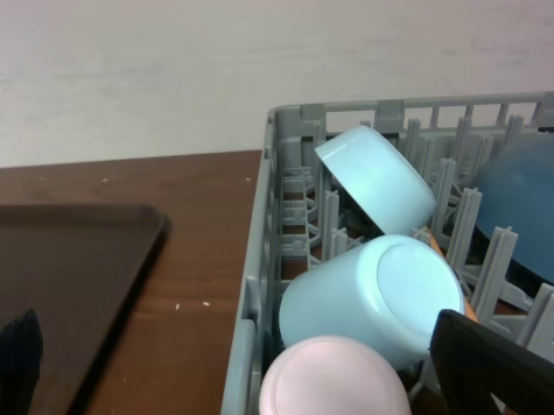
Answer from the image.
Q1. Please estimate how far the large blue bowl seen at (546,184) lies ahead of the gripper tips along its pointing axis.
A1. 6.9 inches

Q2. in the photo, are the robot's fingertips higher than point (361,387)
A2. Yes

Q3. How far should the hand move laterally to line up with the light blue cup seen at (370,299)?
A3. Right: 2.3 inches

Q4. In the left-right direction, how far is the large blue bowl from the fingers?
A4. Right: 8.4 inches

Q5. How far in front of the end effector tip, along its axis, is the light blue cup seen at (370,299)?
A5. 2.5 inches

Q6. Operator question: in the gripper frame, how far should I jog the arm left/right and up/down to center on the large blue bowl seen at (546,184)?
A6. Right: 8.4 inches; down: 1.0 inches

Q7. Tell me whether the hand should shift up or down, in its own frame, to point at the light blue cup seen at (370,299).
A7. Down

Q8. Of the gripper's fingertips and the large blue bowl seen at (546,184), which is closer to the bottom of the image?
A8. The gripper's fingertips

